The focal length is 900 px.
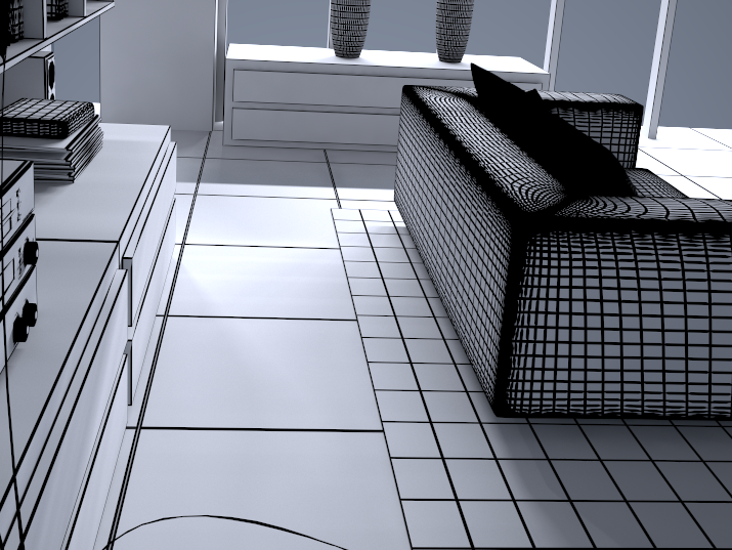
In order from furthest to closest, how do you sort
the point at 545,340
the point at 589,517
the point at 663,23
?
the point at 663,23, the point at 545,340, the point at 589,517

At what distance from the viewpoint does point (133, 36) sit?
4.60 m

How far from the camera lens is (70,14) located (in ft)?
9.03

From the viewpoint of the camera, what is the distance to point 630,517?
6.36 feet

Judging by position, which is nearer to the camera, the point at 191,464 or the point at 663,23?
the point at 191,464

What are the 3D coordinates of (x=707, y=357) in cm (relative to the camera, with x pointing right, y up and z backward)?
(77, -18, -213)

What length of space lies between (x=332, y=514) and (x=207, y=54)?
335 centimetres

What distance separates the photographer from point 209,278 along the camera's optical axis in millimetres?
2936

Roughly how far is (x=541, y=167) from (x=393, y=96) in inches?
89.8

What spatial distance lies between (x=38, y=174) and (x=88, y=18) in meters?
0.81

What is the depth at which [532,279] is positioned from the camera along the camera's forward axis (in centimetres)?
200

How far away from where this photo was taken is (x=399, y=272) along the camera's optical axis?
122 inches

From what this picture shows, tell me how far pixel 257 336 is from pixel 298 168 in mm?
1812

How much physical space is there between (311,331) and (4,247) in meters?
1.38

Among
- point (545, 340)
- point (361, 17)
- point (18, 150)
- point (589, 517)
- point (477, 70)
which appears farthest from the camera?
point (361, 17)

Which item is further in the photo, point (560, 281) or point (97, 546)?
point (560, 281)

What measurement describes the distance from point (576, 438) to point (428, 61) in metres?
2.95

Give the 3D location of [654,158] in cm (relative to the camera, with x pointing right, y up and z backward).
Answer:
(157, 64, -495)

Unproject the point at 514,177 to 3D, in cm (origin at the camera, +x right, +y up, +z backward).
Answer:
(37, 24, -224)

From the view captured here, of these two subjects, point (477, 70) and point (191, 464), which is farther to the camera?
point (477, 70)

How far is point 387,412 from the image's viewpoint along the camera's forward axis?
2244 millimetres

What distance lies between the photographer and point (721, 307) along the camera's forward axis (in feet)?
6.83

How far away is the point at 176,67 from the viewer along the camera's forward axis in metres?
4.69
